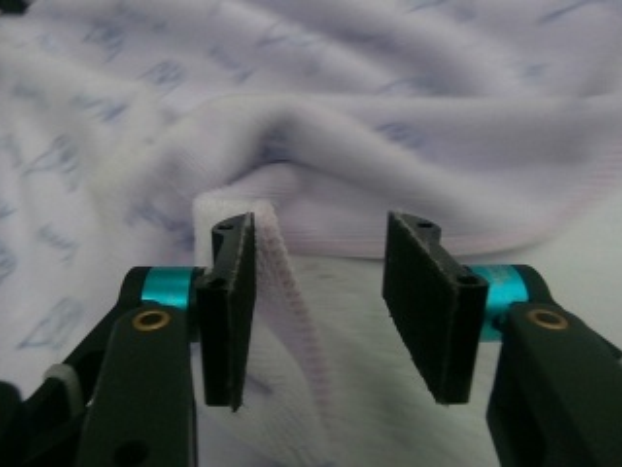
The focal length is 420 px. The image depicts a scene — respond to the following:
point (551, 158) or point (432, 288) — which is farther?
point (551, 158)

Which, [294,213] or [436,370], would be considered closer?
[436,370]

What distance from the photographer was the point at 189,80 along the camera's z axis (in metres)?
0.165

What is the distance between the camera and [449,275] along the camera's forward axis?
0.244 feet

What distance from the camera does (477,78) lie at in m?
0.127

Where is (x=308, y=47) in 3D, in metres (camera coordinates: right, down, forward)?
(-0.001, -0.071, 0.161)

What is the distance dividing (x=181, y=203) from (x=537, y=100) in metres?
0.100

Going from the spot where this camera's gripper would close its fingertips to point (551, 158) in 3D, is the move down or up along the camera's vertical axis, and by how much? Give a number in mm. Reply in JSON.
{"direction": "up", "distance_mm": 25}

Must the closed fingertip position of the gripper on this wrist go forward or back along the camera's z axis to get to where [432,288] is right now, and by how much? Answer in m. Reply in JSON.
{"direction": "back", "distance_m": 0.034}

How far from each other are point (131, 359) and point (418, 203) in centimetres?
7.4

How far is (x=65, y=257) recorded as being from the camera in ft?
0.433

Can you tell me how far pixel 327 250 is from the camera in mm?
107

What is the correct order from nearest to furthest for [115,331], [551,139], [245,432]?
[115,331]
[245,432]
[551,139]

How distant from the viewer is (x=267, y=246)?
0.100 metres

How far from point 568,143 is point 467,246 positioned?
0.121 feet

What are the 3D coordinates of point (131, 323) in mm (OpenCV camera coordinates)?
(-29, 15, 66)

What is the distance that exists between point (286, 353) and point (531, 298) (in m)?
0.049

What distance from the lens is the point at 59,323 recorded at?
0.386ft

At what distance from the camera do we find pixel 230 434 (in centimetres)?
8.9

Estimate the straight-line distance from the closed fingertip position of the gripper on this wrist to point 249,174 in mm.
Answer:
29

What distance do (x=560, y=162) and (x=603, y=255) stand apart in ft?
0.101

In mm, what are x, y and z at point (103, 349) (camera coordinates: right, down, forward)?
(-34, 19, 67)

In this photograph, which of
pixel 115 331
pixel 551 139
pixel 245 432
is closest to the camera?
pixel 115 331

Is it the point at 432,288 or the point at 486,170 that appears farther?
the point at 486,170

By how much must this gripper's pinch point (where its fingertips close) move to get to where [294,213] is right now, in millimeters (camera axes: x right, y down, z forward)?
(-4, -12, 0)

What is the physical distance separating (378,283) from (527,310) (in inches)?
1.35

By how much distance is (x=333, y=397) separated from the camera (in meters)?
0.090
